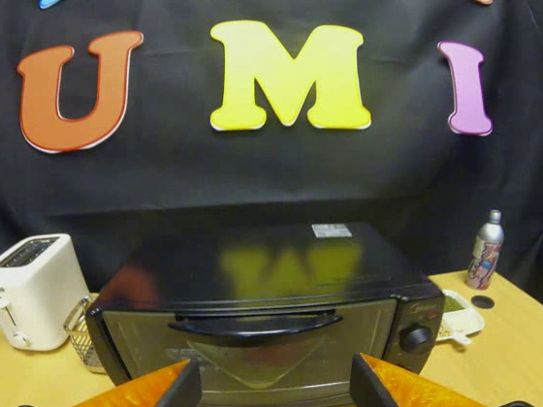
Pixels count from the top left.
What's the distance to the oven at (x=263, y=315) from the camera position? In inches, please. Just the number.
8.2
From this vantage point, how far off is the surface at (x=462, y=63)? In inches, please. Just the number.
23.4
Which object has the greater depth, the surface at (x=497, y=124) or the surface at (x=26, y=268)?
surface at (x=497, y=124)
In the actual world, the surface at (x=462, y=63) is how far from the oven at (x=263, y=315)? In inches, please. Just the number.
31.2
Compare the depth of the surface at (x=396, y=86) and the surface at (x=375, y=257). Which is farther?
surface at (x=396, y=86)
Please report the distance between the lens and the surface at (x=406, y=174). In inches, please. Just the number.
24.9
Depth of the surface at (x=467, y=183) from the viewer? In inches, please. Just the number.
26.1
